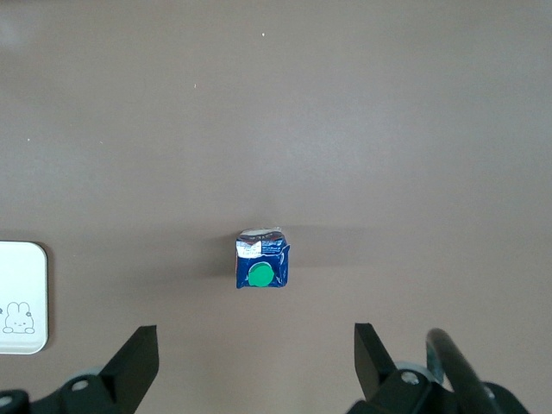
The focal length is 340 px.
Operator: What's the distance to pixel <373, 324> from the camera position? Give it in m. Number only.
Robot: 0.660
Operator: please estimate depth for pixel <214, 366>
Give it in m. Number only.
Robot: 0.664
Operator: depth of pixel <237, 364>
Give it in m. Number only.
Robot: 0.665
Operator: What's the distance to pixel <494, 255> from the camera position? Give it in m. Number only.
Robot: 0.649
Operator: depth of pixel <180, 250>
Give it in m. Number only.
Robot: 0.640
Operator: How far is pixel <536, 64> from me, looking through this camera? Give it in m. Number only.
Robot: 0.613
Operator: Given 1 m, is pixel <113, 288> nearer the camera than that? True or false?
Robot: True
